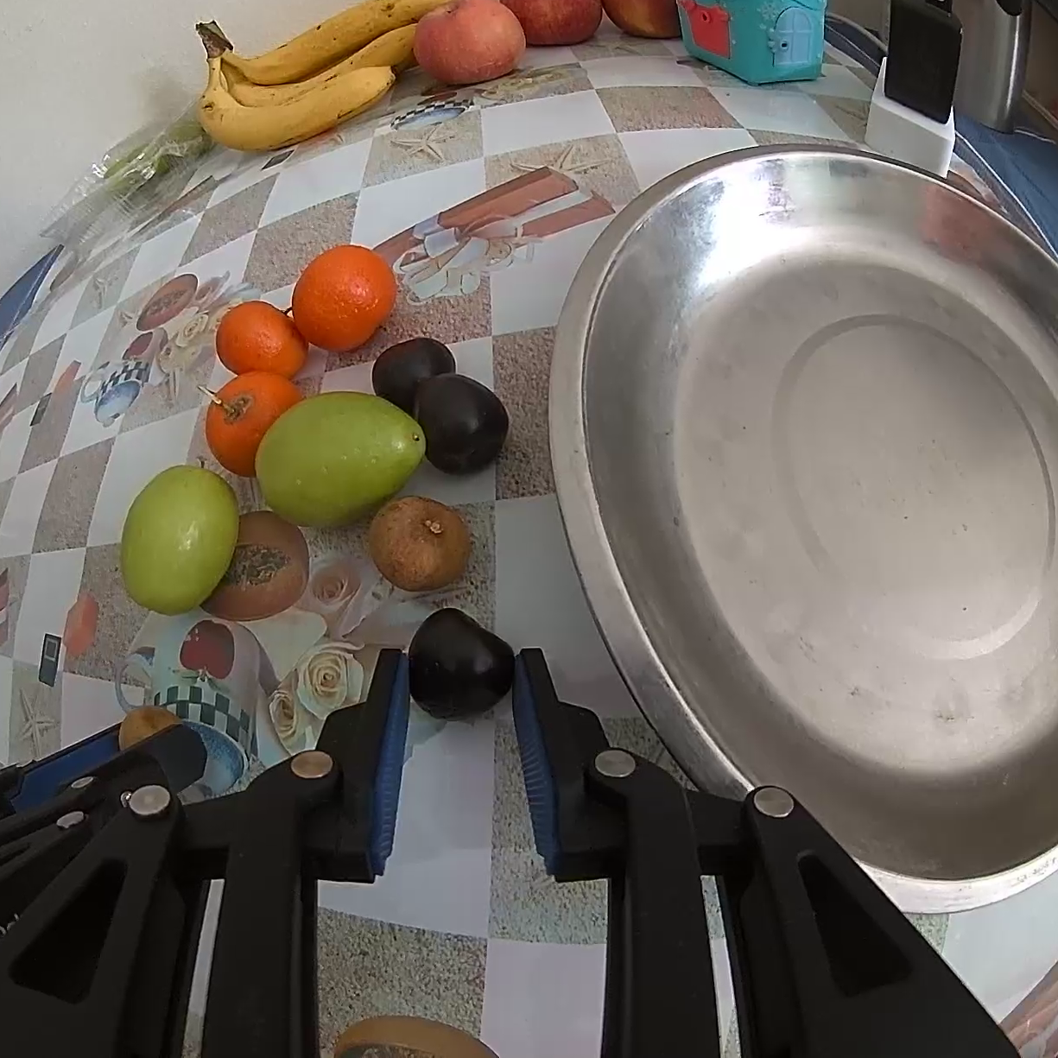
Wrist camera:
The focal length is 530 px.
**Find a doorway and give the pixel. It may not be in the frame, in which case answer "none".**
none

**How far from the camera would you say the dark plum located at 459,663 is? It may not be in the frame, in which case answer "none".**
Somewhere near 119 mm.

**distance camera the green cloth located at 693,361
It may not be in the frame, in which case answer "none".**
none

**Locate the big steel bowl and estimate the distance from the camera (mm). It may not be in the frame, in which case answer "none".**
854,504, 114 mm

